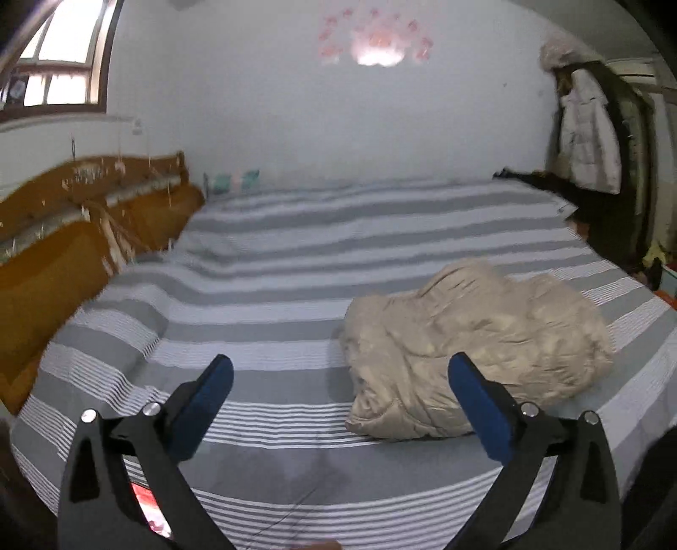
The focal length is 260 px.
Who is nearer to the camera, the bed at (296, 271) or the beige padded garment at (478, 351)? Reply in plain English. It's the beige padded garment.
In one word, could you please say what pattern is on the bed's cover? Striped
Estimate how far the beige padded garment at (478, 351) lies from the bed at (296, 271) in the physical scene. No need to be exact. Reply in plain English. Around 71cm.
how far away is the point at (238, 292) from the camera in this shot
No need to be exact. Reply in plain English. It's 78cm away.
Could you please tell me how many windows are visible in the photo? One window
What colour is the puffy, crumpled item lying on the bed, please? Beige
